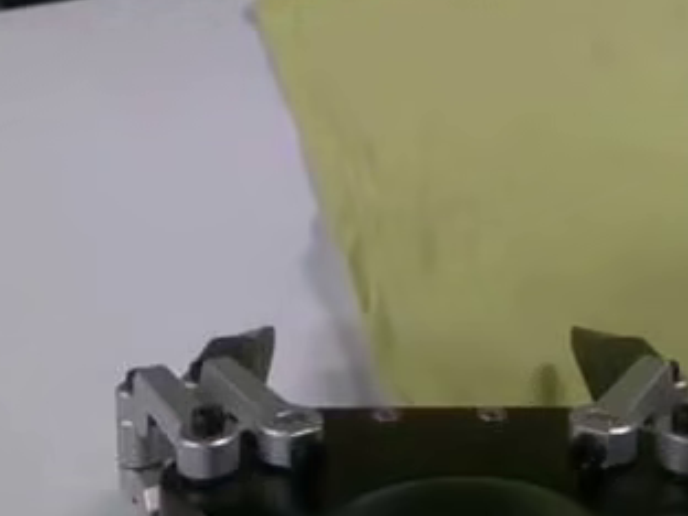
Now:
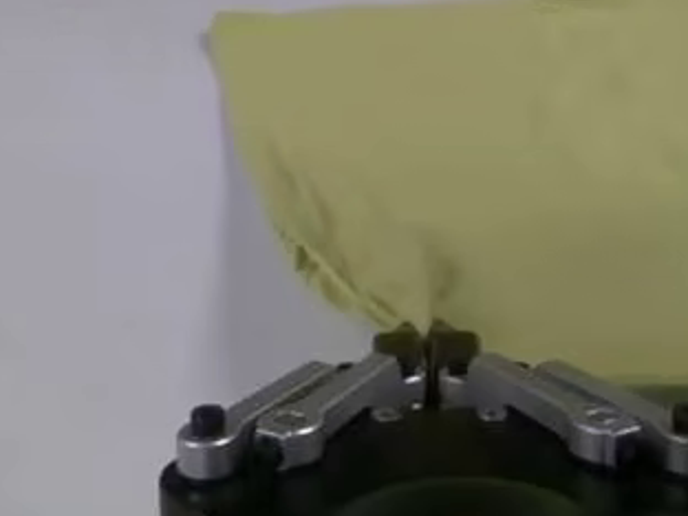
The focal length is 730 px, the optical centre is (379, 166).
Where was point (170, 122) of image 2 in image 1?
[171, 158]
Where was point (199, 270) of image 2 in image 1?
[181, 346]
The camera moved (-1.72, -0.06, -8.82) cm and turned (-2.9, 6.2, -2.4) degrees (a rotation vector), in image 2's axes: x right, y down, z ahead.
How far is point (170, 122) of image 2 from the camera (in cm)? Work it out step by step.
In image 1: (171, 158)
Lens distortion: small
With the camera's turn undone = (171, 158) rotated by (2.9, -6.2, 2.4) degrees = (83, 109)
Shift in x = 83 - 170 = -87 px
Pixels from centre = 83 - 379 = -296 px
Depth = (focal length · move right - pixels from centre · move ahead) / shift = (730 · (-1.72) - (-296) · (-8.82)) / (-87) = (-1255.6 - 2610.72) / (-87) = -3866.32 / (-87) = 44.4 cm
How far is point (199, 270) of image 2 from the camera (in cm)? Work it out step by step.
In image 1: (181, 346)
Lens distortion: small
With the camera's turn undone = (181, 346) rotated by (2.9, -6.2, 2.4) degrees = (89, 303)
Shift in x = 89 - 199 = -110 px
Pixels from centre = 89 - 379 = -290 px
Depth = (focal length · move right - pixels from centre · move ahead) / shift = (730 · (-1.72) - (-290) · (-8.82)) / (-110) = (-1255.6 - 2557.8) / (-110) = -3813.4 / (-110) = 34.7 cm
